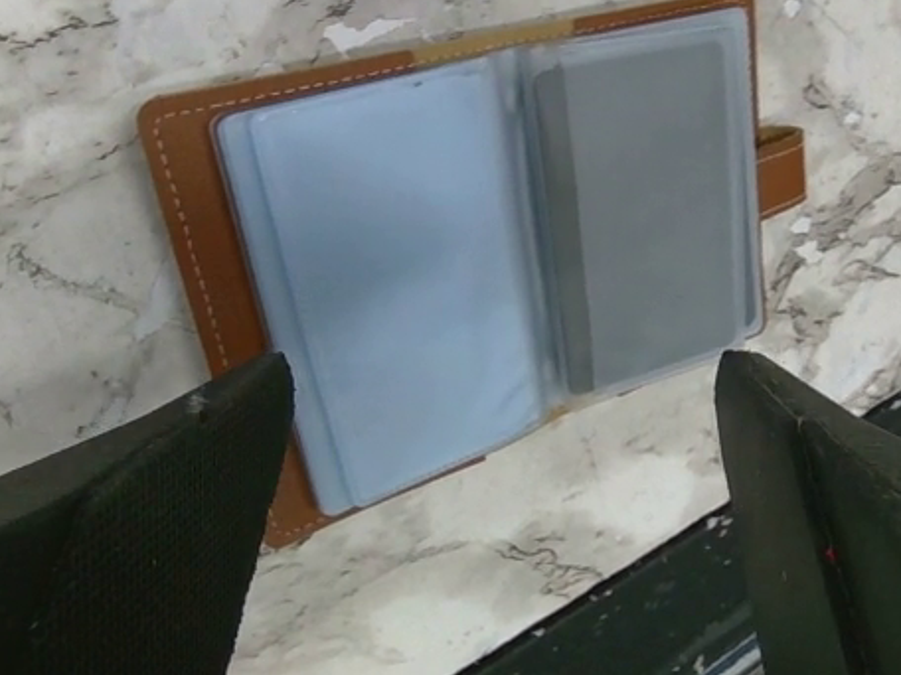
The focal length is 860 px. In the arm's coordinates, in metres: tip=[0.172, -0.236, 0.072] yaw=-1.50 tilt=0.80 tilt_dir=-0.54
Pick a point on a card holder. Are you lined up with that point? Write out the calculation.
Card holder: pixel (477, 214)
Spot straight below the gripper: (394, 299)
Gap right in the picture ≈ 0.020 m
Gap up in the picture ≈ 0.018 m
Picture right, in the arm's axes = (cos(yaw), sin(yaw)) = (cos(-1.50), sin(-1.50)) = (0.071, -0.997)
Picture up, in the arm's axes = (-sin(yaw), cos(yaw)) = (0.997, 0.071)
Move = gap right · picture right + gap up · picture up = 0.020 · (0.071, -0.997) + 0.018 · (0.997, 0.071) = (0.019, -0.019) m
New position = tip + move = (0.172, -0.236) + (0.019, -0.019) = (0.191, -0.255) m
Length of the move = √(0.019² + (-0.019)²) = 0.027 m
Lined up (within 0.02 m)? 0.027 ≥ 0.02, so no
